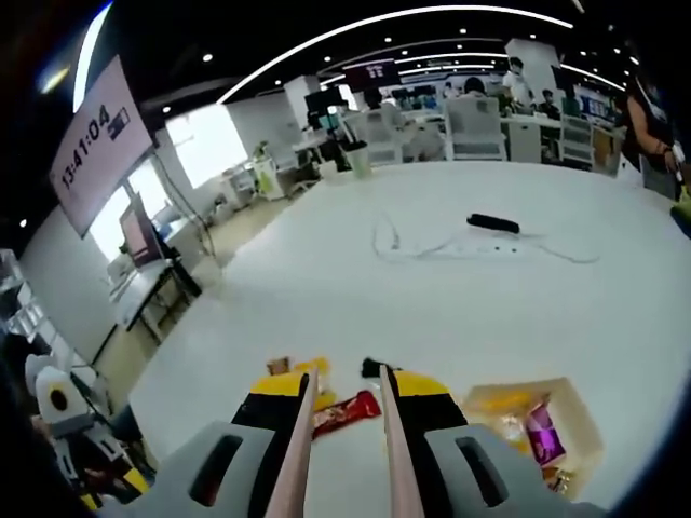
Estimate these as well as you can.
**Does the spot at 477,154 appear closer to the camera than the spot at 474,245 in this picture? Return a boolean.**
False

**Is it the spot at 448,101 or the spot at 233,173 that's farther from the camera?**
spot at 233,173

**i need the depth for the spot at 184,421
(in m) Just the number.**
0.25

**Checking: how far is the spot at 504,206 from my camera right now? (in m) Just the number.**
0.44

